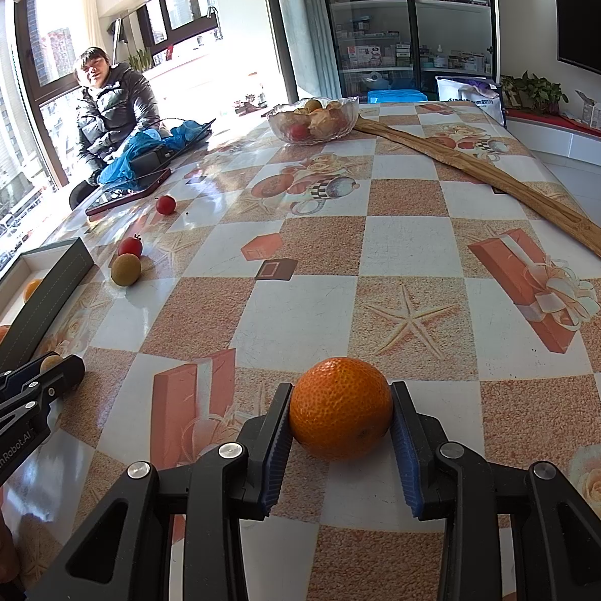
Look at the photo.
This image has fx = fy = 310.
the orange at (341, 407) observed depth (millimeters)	92
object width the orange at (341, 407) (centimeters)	3
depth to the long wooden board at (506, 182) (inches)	9
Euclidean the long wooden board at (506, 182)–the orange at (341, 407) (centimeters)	23
